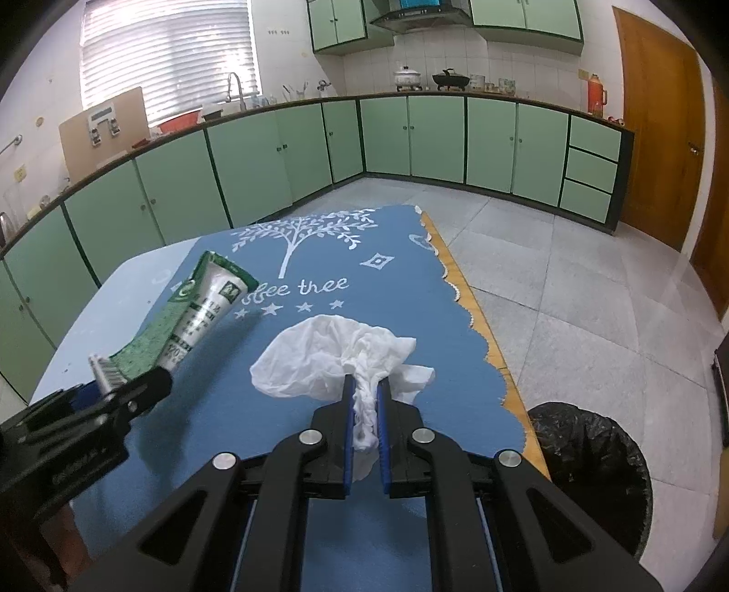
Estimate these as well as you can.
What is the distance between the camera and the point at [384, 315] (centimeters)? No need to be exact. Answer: 21
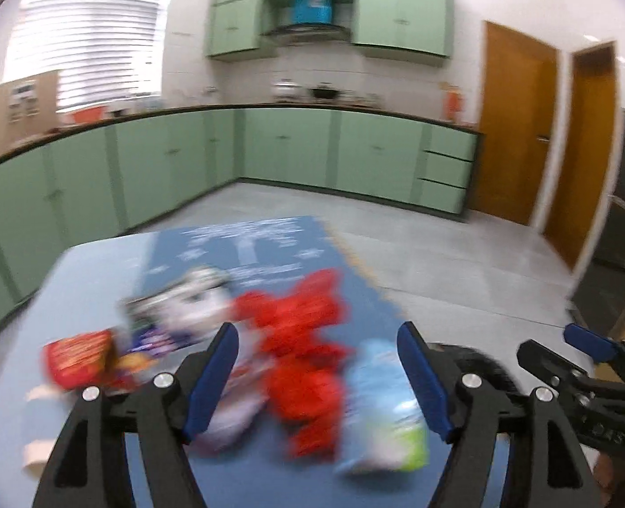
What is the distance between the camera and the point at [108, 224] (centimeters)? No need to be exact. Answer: 133
